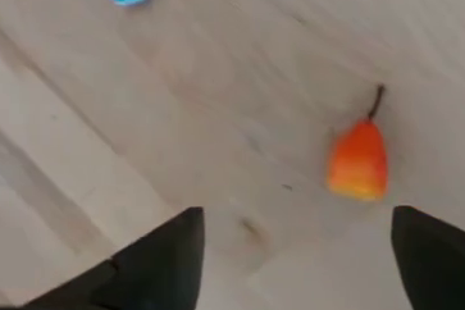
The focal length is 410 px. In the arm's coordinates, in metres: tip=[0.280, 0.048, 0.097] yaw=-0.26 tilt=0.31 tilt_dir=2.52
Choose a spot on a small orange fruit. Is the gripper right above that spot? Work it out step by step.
Small orange fruit: at (358, 163)
Spot straight below the gripper: (333, 147)
Error right in the image ≈ 0.011 m
Error up in the image ≈ -0.004 m
Image right, in the arm's axes = (cos(yaw), sin(yaw)) = (cos(-0.26), sin(-0.26)) = (0.966, -0.257)
Image up, in the arm's axes = (-sin(yaw), cos(yaw)) = (0.257, 0.966)
Move = error right * image right + error up * image up = 0.011 * (0.966, -0.257) + (-0.004) * (0.257, 0.966) = (0.010, -0.007) m
Goal = tip + move = (0.280, 0.048) + (0.010, -0.007) = (0.290, 0.041) m
Length of the move = sqrt(0.010^2 + (-0.007)^2) = 0.012 m
Lined up (within 0.02 m)? 0.012 < 0.02, so yes
